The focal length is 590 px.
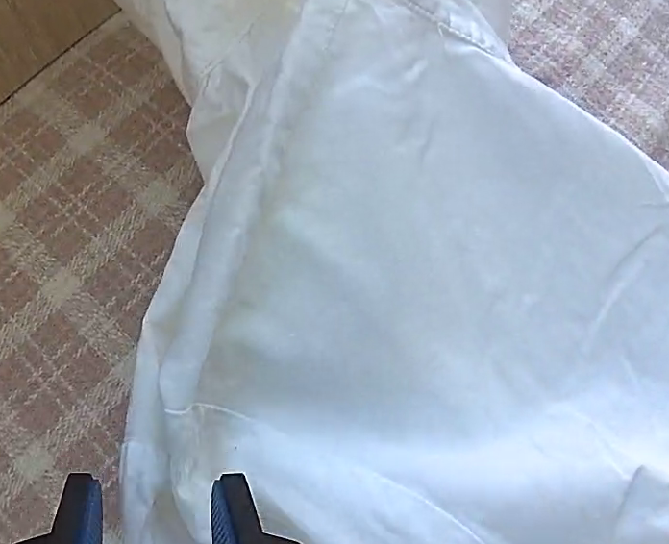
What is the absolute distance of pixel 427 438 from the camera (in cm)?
16.6

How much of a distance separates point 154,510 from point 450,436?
8.7 cm

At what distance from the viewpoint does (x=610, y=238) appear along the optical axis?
0.20 m

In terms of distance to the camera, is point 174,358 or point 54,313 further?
point 54,313

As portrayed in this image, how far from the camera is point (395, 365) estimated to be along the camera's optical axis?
166mm

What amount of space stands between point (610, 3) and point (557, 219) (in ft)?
0.58

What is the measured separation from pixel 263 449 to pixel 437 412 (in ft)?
0.17

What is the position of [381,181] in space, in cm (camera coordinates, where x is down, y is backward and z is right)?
(-2.6, -17.0, 1.4)

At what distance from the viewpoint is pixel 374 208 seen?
16.9 cm

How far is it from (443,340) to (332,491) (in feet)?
0.18

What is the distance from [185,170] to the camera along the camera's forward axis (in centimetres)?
21.6

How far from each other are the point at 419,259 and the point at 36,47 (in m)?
0.16

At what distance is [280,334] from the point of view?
0.511 ft

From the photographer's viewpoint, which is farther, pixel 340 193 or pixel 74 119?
pixel 74 119

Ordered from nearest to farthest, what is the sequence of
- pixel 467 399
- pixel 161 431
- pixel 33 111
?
1. pixel 161 431
2. pixel 467 399
3. pixel 33 111

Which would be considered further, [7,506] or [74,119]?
[74,119]

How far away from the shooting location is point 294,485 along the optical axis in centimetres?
14.7

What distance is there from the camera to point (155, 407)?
0.14 m

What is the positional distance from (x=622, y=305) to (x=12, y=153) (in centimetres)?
24.0

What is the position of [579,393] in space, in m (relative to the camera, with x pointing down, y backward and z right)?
(0.037, -0.186, 0.085)

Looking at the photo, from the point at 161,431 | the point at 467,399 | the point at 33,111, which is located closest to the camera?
the point at 161,431

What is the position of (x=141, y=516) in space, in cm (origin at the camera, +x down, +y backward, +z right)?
(6.1, -13.2, -4.6)

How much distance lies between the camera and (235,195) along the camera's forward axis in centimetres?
15.0
